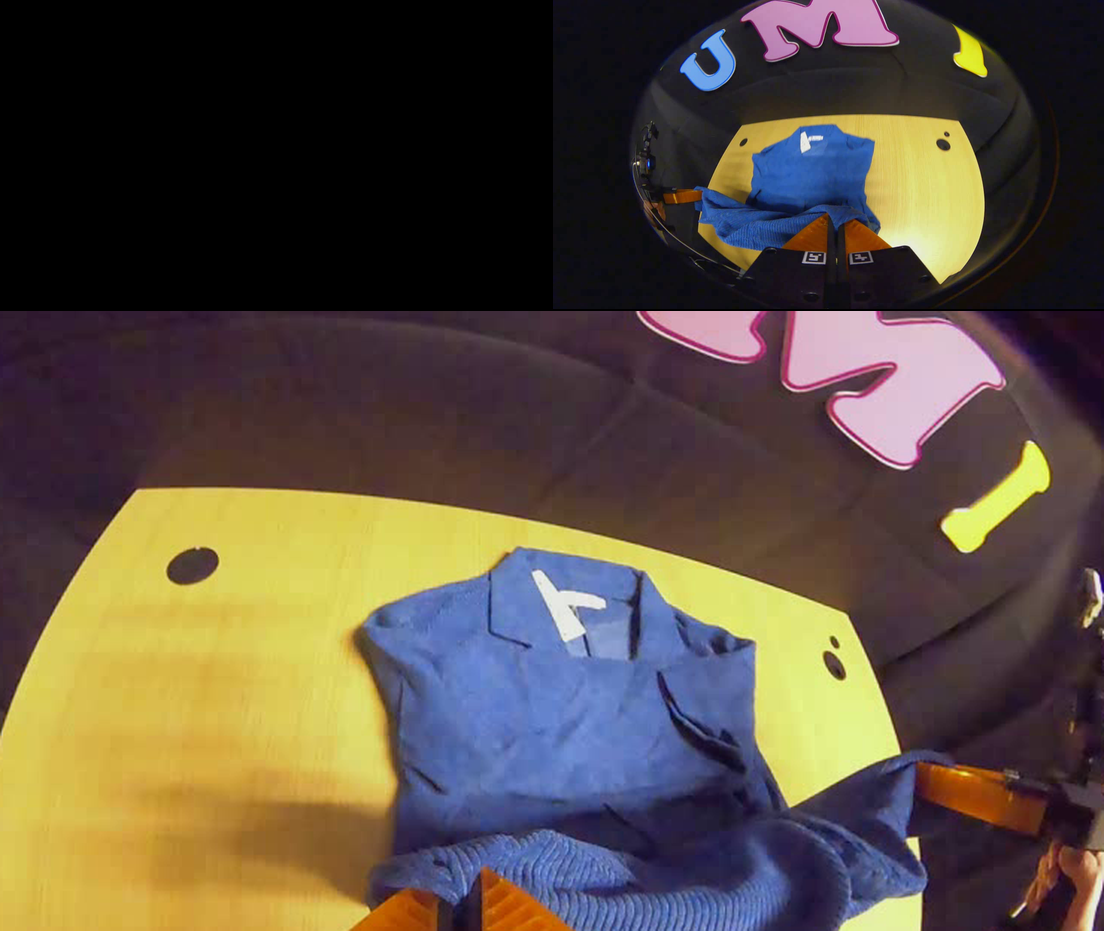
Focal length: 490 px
1. what's the real distance the point at (428, 444) to the collar at (513, 602)
Answer in a sentence.
The estimated distance from the collar at (513, 602) to the point at (428, 444) is 0.202 meters.
2. what's the real distance the point at (806, 653) to the point at (665, 419)
Answer in a sentence.
The estimated distance from the point at (665, 419) to the point at (806, 653) is 0.409 meters.
3. what's the real distance the point at (98, 747) to the point at (410, 623)
Answer in a sentence.
The estimated distance from the point at (410, 623) to the point at (98, 747) is 0.300 meters.
4. what's the real distance the point at (328, 449) to the point at (225, 566)
Answer in a sentence.
The estimated distance from the point at (225, 566) to the point at (328, 449) is 0.171 meters.
5. Where along the depth axis is the collar at (513, 602), counting from the camera? Answer in a sentence.
From the viewpoint of this photo, the collar at (513, 602) is 0.463 meters away.
